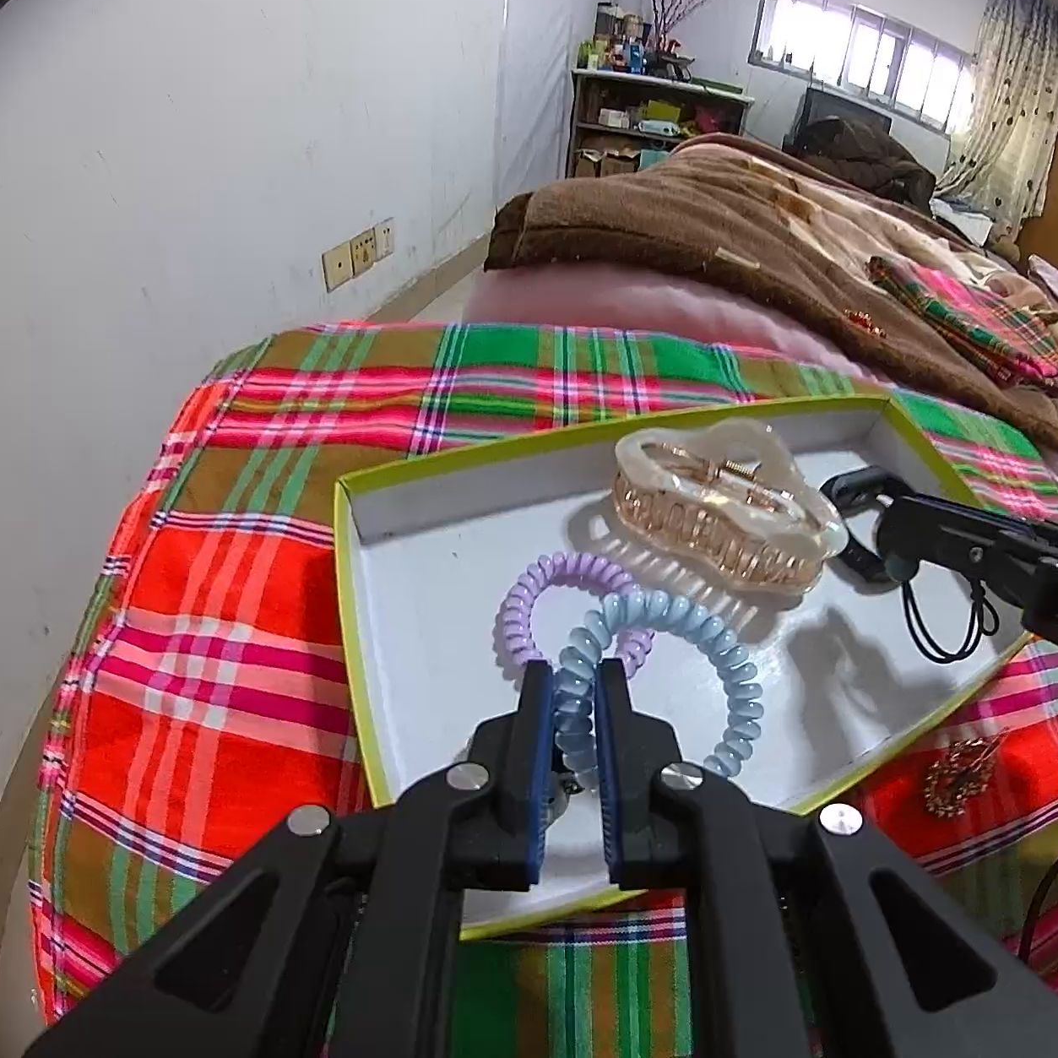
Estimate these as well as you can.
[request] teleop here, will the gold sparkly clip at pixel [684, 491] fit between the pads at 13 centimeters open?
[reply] Yes.
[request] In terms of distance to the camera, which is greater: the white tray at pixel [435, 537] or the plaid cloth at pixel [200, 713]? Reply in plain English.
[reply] Between the white tray at pixel [435, 537] and the plaid cloth at pixel [200, 713], the one lying at greater depth is the white tray.
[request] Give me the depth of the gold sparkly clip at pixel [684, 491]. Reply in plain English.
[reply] The depth of the gold sparkly clip at pixel [684, 491] is 17.7 centimeters.
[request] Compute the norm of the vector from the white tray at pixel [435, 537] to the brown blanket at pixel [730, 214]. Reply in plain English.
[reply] The distance from the white tray at pixel [435, 537] to the brown blanket at pixel [730, 214] is 48.8 centimeters.
